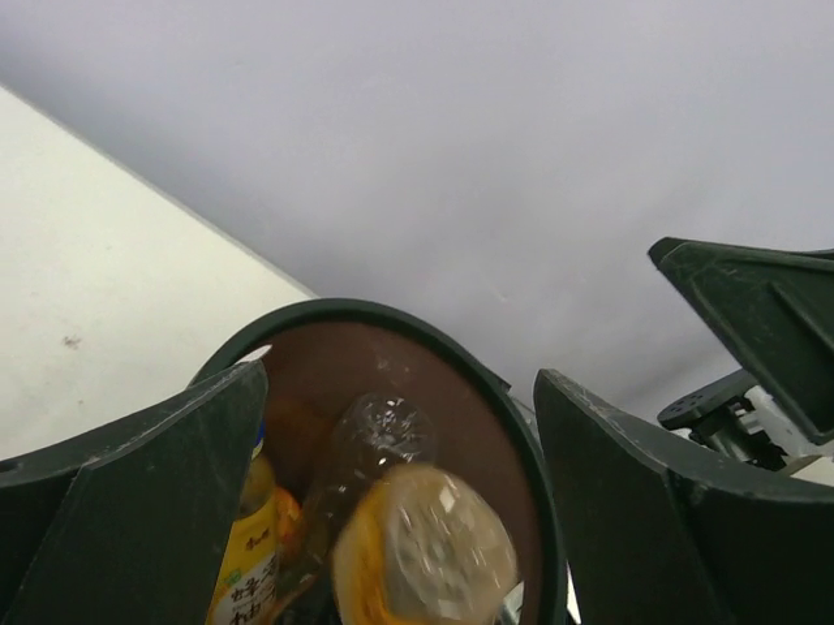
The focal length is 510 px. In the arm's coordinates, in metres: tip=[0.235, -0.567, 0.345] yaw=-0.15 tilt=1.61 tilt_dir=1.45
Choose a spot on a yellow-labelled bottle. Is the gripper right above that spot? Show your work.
Yellow-labelled bottle: pixel (244, 591)
Going straight down, the gripper lands at: (146, 593)
Error right in the image ≈ 0.024 m
Error up in the image ≈ -0.020 m
Image right, in the arm's axes = (cos(yaw), sin(yaw)) = (cos(-0.15), sin(-0.15)) = (0.989, -0.149)
Image up, in the arm's axes = (-sin(yaw), cos(yaw)) = (0.149, 0.989)
Move = error right × image right + error up × image up = 0.024 × (0.989, -0.149) + (-0.020) × (0.149, 0.989) = (0.021, -0.023) m
Goal = tip + move = (0.235, -0.567) + (0.021, -0.023) = (0.256, -0.590) m
Length of the move = √(0.021² + (-0.023)²) = 0.031 m
Lined up (within 0.02 m)? 0.031 ≥ 0.02, so no
